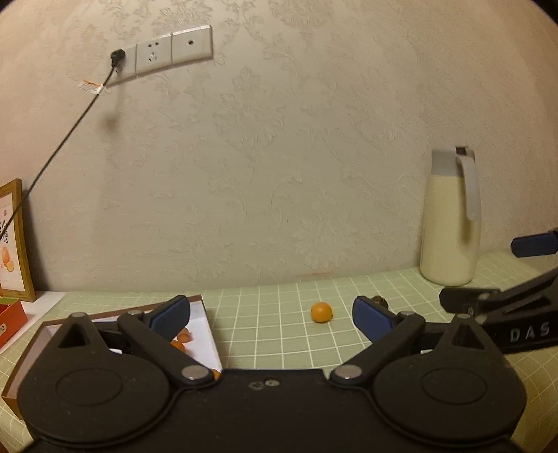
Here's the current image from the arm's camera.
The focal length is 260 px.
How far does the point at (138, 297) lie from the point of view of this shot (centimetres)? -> ~50.3 cm
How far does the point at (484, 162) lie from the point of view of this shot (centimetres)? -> ~48.8 cm
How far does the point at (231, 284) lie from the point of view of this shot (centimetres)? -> ~56.0 cm
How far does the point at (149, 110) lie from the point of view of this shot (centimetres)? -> ~45.6 cm
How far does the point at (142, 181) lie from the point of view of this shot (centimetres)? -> ~49.6 cm
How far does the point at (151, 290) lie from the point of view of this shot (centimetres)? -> ~56.0 cm
